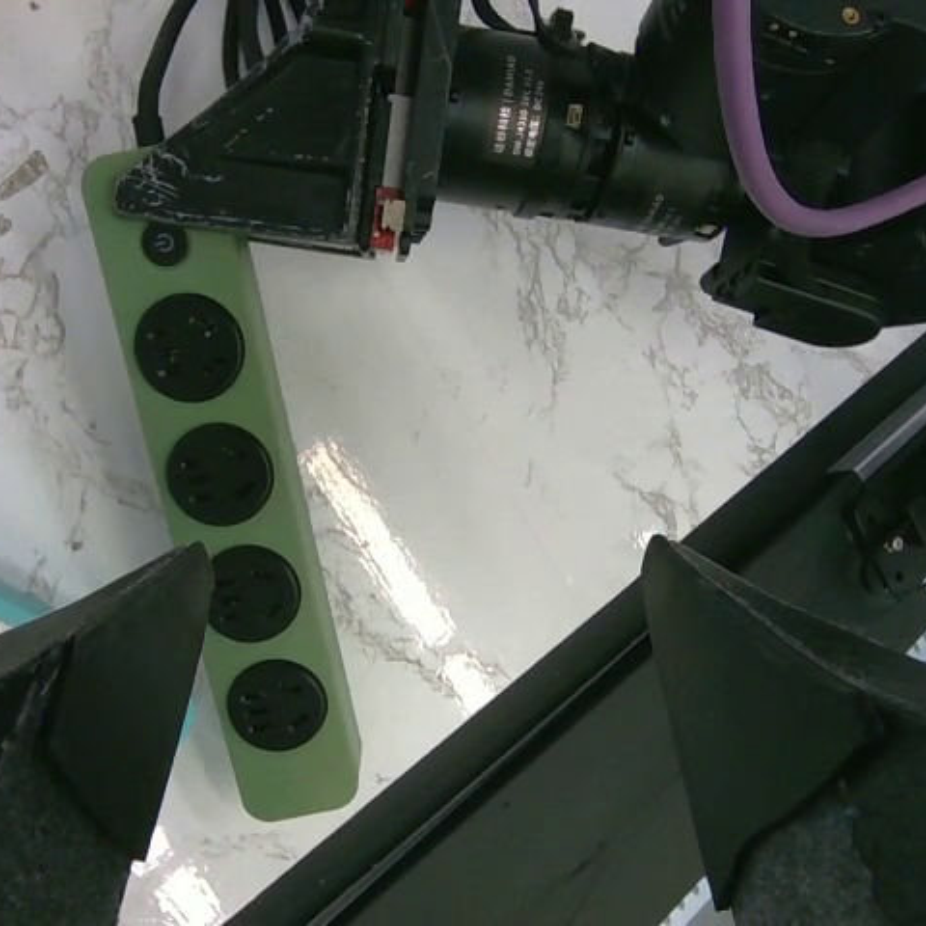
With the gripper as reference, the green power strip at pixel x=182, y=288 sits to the left.
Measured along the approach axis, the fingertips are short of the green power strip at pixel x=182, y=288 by 4.9 in.
